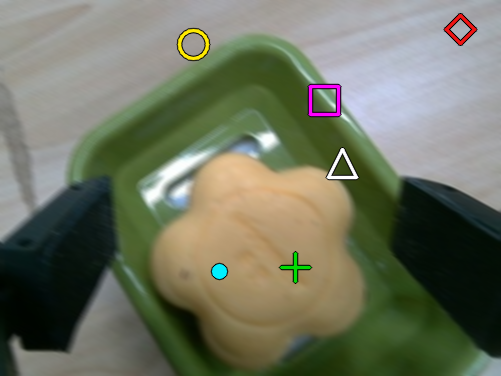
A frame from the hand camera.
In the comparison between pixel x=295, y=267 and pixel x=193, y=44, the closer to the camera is pixel x=295, y=267.
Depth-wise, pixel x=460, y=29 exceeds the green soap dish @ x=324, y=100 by 4.7 centimeters.
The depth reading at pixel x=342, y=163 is 12.3 centimeters.
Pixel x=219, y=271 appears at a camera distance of 9.6 centimeters.
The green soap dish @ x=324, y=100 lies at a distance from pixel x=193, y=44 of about 7.3 centimeters.
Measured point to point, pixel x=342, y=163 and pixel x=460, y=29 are 9.5 centimeters apart.
